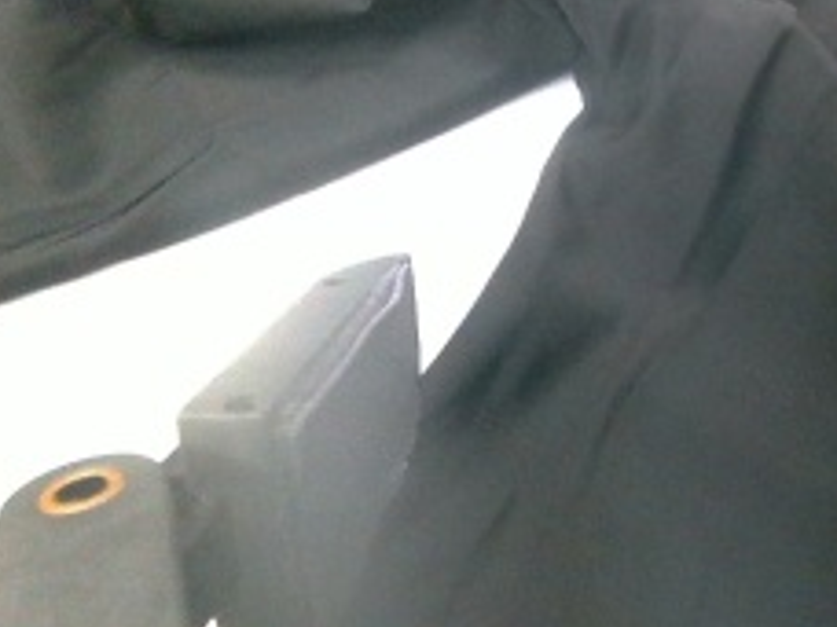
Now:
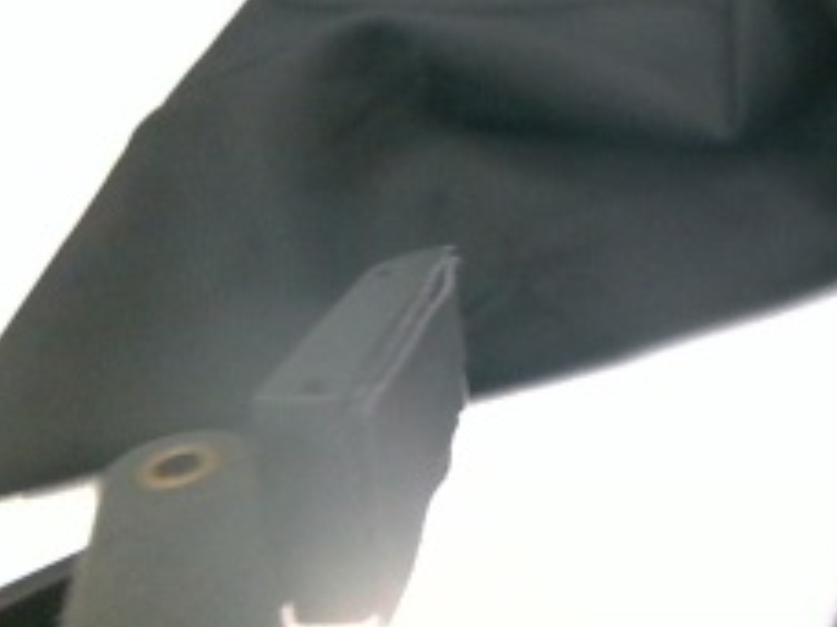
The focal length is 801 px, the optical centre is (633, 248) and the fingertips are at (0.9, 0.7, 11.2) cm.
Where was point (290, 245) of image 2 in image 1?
[35, 149]
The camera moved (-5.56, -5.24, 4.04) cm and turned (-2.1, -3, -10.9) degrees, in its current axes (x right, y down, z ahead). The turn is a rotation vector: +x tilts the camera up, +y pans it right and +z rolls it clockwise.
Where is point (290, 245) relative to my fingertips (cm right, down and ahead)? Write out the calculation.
Same point in image 1: (35, 149)
Lens distortion: small
Corrected for the turn = (35, 149) rotated by (2.1, 3, 10.9) degrees = (124, 19)
Shift in y = 19 - 245 = -226 px
Pixels from centre = 19 - 248 = -229 px
Depth = (focal length * move down - pixels from centre * move ahead) / shift = (801 * (-5.24) - (-229) * 4.04) / (-226) = (-4197.24 - (-925.16)) / (-226) = -3272.08 / (-226) = 14.5 cm
Right of the camera = (x - centre x) * depth / focal length = (290 - 633) * 14.5 / 801 = -6.2 cm
Down from the camera = (y - centre y) * depth / focal length = (245 - 248) * 14.5 / 801 = -0.1 cm
From the fingertips = (right, down, depth) - fingertips = (-6.2, -0.1, 14.5) - (0.9, 0.7, 11.2) = (-7.1, -0.8, 3.3) cm
Would the fingertips close on that exact spot? no
